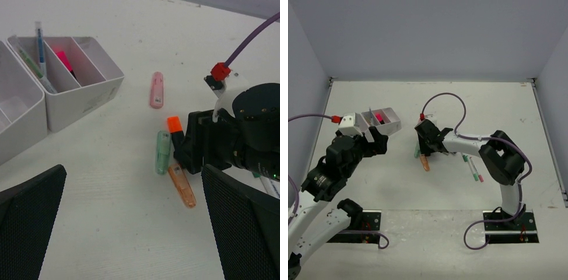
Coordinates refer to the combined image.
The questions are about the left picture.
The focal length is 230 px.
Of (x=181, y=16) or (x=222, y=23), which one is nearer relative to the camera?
(x=181, y=16)

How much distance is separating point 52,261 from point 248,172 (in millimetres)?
407

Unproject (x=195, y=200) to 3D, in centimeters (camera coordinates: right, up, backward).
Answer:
(10.3, -11.2, -41.5)

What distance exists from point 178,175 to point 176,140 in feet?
0.227

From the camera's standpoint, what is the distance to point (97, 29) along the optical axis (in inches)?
19.27

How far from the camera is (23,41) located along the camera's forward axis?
0.965 feet

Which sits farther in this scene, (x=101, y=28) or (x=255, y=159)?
(x=101, y=28)

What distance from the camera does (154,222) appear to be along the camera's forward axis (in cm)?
39.1

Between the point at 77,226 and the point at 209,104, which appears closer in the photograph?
the point at 77,226

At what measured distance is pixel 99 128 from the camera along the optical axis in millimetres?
418

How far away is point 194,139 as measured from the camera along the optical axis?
13.71 inches

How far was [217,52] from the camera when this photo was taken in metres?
0.580

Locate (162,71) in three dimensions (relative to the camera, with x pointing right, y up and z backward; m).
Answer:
(0.050, 0.152, -0.506)

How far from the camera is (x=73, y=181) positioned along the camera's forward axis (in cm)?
37.4

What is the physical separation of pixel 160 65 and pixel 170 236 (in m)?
0.353

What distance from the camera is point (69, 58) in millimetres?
383

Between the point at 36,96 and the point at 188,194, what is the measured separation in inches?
11.69
